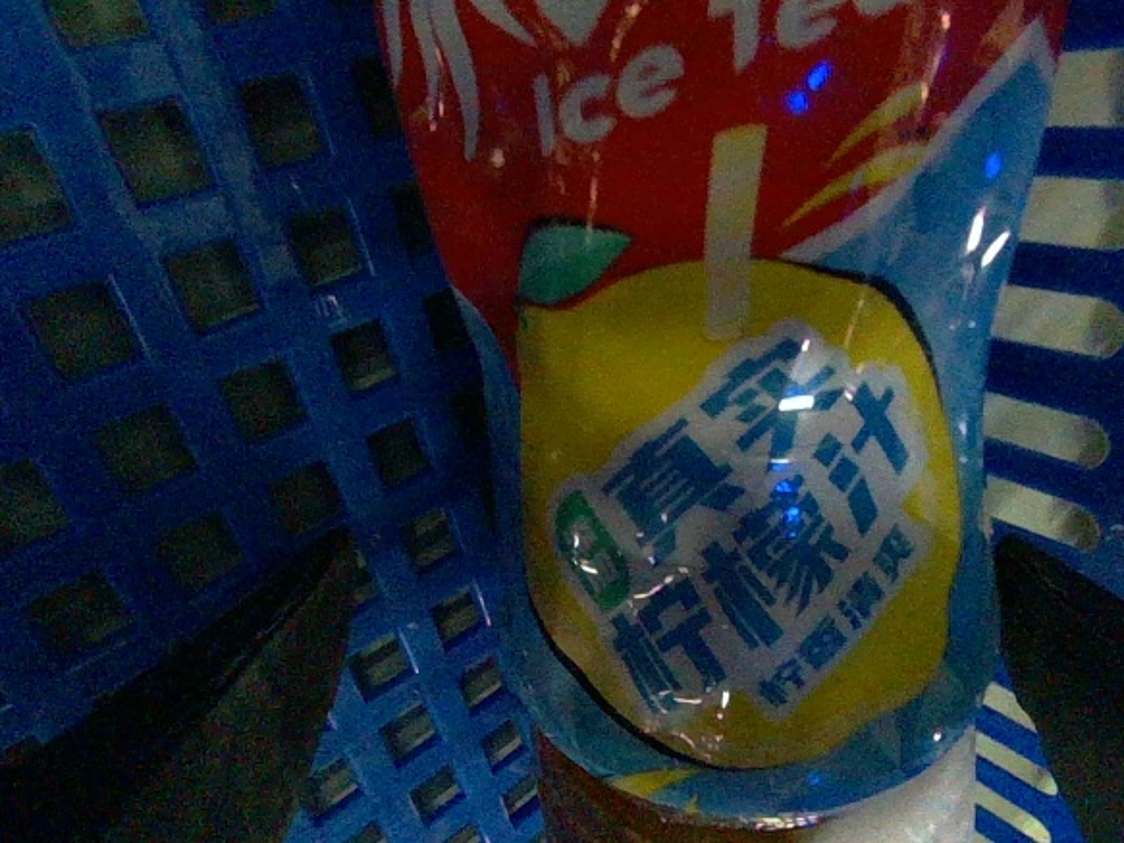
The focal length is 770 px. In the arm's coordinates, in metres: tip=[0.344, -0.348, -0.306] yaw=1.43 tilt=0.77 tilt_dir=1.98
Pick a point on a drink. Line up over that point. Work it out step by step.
Drink: at (754, 400)
Going straight down, the gripper lands at: (660, 561)
Offset right in the picture ≈ -0.017 m, after correcting for the viewing angle (in raw pixels, the point is right of the landing spot)
Offset up in the picture ≈ 0.027 m
Picture right, in the arm's axes = (cos(yaw), sin(yaw)) = (cos(1.43), sin(1.43)) = (0.140, 0.990)
Picture up, in the arm's axes = (-sin(yaw), cos(yaw)) = (-0.990, 0.140)
Move = offset right × picture right + offset up × picture up = -0.017 × (0.140, 0.990) + 0.027 × (-0.990, 0.140) = (-0.029, -0.013) m
New position = tip + move = (0.344, -0.348) + (-0.029, -0.013) = (0.315, -0.361) m
Distance to move = √((-0.029)² + (-0.013)²) = 0.032 m
Lined up already (within 0.02 m)? 0.032 ≥ 0.02, so no
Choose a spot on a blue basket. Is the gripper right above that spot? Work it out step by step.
Blue basket: at (176, 303)
Going straight down, the gripper lands at: (660, 561)
Offset right in the picture ≈ -0.050 m
Offset up in the picture ≈ 0.033 m
Picture right, in the arm's axes = (cos(yaw), sin(yaw)) = (cos(1.43), sin(1.43)) = (0.140, 0.990)
Picture up, in the arm's axes = (-sin(yaw), cos(yaw)) = (-0.990, 0.140)
Move = offset right × picture right + offset up × picture up = -0.050 × (0.140, 0.990) + 0.033 × (-0.990, 0.140) = (-0.040, -0.045) m
New position = tip + move = (0.344, -0.348) + (-0.040, -0.045) = (0.304, -0.393) m
Distance to move = √((-0.040)² + (-0.045)²) = 0.060 m
Lined up (within 0.02 m)? 0.060 ≥ 0.02, so no
